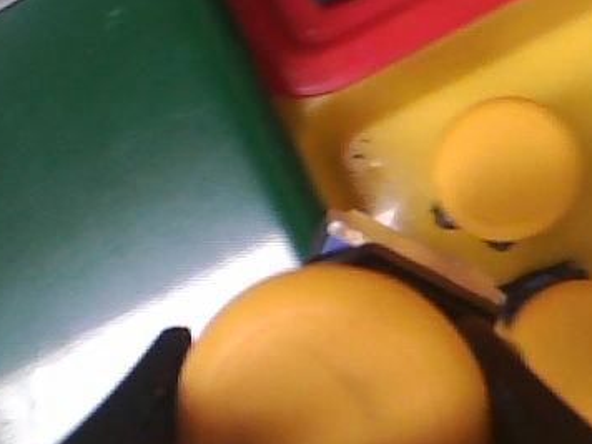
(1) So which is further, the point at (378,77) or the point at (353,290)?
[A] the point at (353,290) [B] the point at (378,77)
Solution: [B] the point at (378,77)
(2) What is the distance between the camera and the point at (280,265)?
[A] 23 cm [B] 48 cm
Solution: [A] 23 cm
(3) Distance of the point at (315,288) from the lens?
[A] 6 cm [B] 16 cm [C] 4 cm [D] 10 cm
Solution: [D] 10 cm
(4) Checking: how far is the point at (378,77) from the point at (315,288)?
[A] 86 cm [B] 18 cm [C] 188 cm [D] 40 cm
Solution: [B] 18 cm
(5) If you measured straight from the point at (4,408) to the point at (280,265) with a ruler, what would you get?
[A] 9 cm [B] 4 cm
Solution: [A] 9 cm
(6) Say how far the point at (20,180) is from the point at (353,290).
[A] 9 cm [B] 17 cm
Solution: [B] 17 cm
